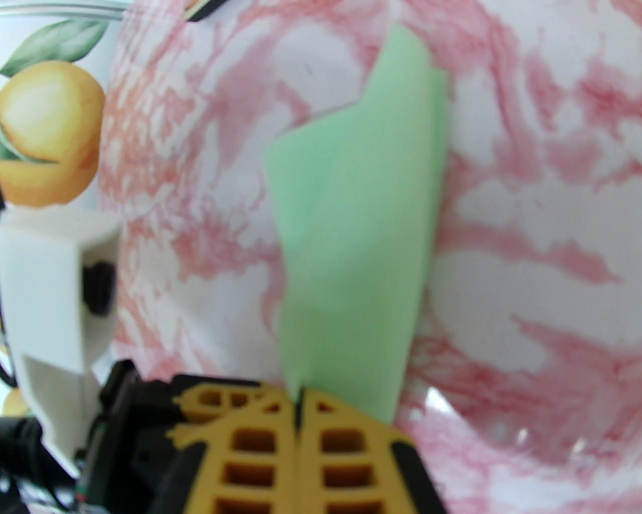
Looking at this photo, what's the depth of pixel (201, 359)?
21.1 cm
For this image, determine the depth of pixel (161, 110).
23.5 cm
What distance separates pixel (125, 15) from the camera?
40.3 cm
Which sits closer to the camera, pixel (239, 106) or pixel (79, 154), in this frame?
pixel (239, 106)
